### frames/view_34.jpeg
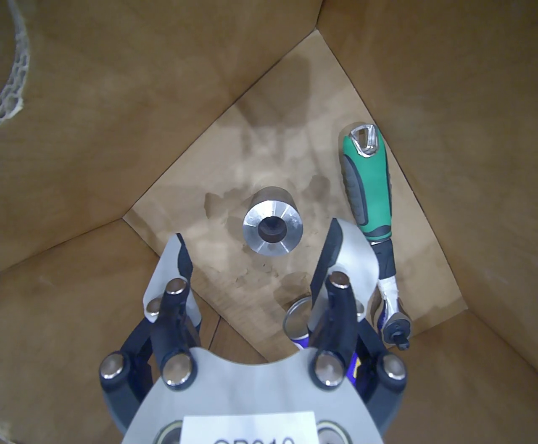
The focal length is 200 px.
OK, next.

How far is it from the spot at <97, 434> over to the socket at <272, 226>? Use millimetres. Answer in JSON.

{"estimate_mm": 146}

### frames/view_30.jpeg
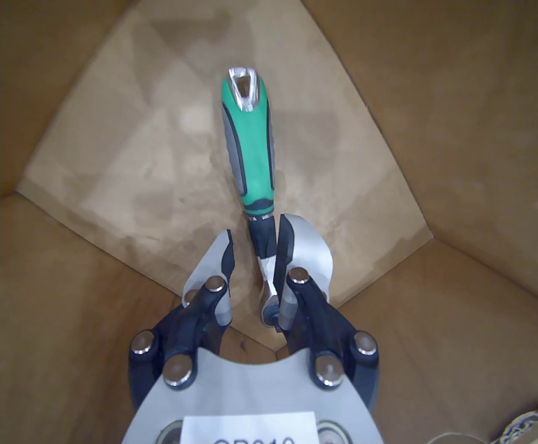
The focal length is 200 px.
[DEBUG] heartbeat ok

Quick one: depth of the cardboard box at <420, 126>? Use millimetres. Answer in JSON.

{"estimate_mm": 109}

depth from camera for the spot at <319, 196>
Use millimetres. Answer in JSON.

{"estimate_mm": 165}

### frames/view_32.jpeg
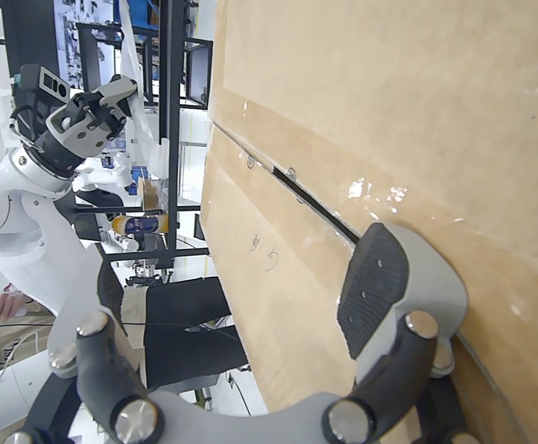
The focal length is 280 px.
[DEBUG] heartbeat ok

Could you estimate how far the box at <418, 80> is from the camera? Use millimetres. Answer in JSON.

{"estimate_mm": 89}

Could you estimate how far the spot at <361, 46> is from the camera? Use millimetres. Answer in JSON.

{"estimate_mm": 106}

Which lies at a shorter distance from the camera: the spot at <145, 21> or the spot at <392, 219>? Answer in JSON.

{"estimate": "spot at <392, 219>"}

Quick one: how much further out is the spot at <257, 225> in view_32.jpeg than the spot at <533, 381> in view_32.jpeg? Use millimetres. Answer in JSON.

{"estimate_mm": 126}

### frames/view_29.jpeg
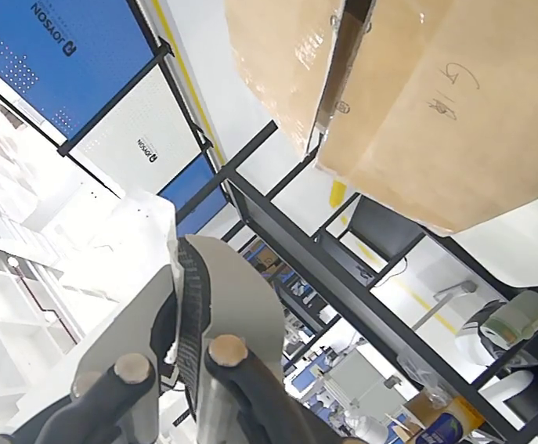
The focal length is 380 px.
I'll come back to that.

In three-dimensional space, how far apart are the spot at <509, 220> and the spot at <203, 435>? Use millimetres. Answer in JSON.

{"estimate_mm": 564}

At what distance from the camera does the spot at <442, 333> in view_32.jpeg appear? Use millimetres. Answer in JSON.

{"estimate_mm": 78}

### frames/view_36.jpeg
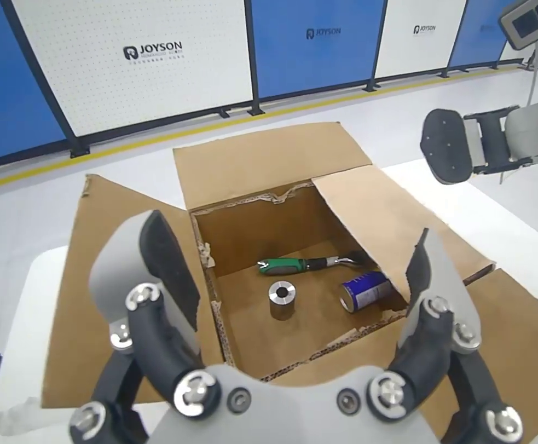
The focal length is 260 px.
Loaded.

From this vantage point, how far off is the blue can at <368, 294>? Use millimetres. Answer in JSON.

{"estimate_mm": 377}

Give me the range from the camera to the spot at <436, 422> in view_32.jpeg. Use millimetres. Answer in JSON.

{"estimate_mm": 73}

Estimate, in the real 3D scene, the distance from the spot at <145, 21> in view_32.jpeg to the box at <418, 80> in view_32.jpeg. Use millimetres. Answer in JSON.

{"estimate_mm": 3615}

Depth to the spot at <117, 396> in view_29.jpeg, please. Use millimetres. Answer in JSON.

{"estimate_mm": 70}

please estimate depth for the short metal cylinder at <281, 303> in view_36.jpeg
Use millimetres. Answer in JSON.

{"estimate_mm": 367}

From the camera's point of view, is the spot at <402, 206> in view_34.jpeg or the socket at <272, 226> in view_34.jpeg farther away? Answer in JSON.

{"estimate": "spot at <402, 206> in view_34.jpeg"}

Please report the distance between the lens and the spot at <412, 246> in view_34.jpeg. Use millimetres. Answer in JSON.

{"estimate_mm": 176}

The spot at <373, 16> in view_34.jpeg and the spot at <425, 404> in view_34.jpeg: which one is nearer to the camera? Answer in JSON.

{"estimate": "spot at <373, 16> in view_34.jpeg"}

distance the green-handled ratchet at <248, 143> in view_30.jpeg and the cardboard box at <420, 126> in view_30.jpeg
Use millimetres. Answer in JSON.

{"estimate_mm": 101}

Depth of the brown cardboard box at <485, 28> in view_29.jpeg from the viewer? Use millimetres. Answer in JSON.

{"estimate_mm": 159}

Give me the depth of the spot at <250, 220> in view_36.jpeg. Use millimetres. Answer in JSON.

{"estimate_mm": 410}

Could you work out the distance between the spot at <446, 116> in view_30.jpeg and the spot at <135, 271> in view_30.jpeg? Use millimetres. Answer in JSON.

{"estimate_mm": 231}

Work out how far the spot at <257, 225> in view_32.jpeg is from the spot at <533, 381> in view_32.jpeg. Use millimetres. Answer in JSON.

{"estimate_mm": 151}

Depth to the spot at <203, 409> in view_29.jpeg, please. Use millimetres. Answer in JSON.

{"estimate_mm": 85}

